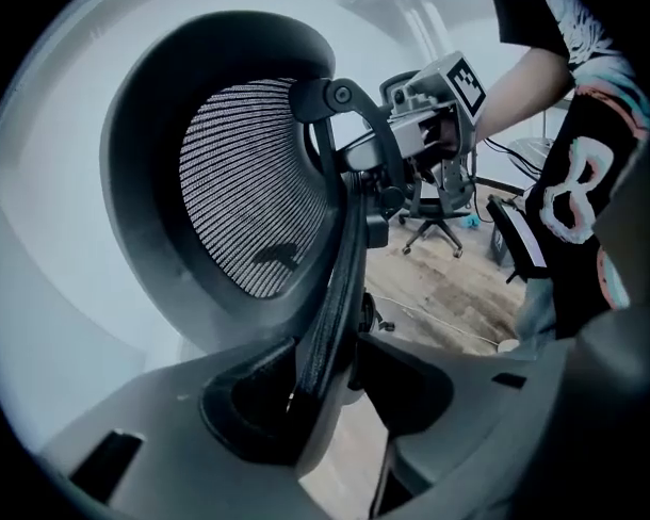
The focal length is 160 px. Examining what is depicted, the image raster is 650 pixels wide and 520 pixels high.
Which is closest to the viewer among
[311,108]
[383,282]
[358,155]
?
[311,108]

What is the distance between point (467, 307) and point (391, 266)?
57.3 cm

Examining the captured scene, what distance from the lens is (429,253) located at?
1.06m

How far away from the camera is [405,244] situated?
1.21 m

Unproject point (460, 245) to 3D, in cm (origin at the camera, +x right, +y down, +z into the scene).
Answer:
(92.1, -9.4, 89.5)

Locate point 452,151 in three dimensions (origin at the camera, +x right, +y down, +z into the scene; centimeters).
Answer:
(13.3, -11.3, 12.1)

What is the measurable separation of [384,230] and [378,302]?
3.158ft

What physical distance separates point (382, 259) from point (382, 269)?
0.09m

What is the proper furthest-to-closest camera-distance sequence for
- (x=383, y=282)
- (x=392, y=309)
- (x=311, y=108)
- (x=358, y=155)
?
(x=383, y=282) > (x=392, y=309) > (x=358, y=155) > (x=311, y=108)

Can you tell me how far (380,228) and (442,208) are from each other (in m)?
0.86

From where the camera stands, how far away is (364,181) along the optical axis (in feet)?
0.57

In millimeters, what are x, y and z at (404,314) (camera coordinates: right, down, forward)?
(480, 336, 891)

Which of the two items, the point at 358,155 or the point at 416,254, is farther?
the point at 416,254

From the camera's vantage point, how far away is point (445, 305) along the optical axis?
0.81 metres

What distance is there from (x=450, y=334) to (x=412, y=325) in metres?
0.22

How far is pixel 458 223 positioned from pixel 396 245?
0.58 m

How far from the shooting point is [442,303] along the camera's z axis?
0.82 meters

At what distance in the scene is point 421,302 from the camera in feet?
2.92

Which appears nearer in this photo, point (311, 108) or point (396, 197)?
point (311, 108)

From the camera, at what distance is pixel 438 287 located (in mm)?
891

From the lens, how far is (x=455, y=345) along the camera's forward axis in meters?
0.66

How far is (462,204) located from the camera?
70.6cm

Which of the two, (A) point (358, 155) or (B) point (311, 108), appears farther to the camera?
(A) point (358, 155)
